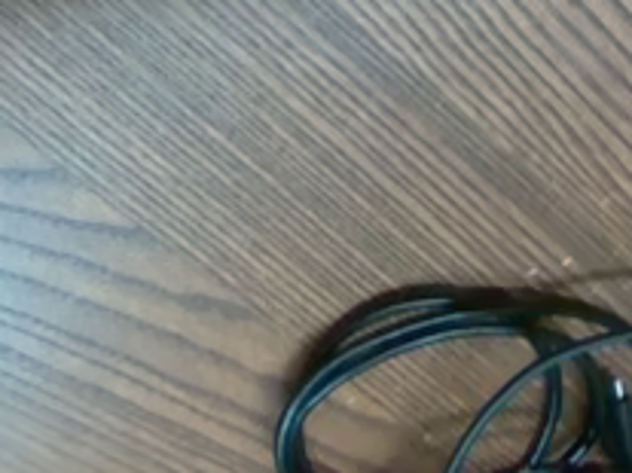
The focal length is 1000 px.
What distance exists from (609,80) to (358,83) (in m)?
0.071

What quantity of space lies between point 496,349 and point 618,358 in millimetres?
41

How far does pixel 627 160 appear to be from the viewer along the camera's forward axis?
325mm

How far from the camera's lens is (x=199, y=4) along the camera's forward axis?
279 millimetres

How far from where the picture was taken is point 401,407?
36.4 cm

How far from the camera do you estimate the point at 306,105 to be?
0.984 ft

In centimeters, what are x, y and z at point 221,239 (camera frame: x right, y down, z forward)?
(-3.1, 0.1, 32.0)

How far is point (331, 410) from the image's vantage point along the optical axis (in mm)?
361

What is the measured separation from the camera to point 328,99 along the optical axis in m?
0.300

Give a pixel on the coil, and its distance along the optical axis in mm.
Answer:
(413,306), 342 mm

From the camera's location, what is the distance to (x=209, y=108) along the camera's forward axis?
0.970ft

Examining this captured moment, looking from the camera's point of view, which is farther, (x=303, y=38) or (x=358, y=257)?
(x=358, y=257)

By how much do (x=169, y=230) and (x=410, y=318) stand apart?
0.280 feet

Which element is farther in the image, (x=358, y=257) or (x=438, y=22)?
(x=358, y=257)

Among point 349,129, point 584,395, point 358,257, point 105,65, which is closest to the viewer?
point 105,65

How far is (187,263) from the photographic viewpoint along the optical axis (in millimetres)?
323

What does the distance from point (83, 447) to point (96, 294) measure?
0.067 metres

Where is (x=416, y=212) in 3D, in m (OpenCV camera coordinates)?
(0.029, -0.008, 0.324)
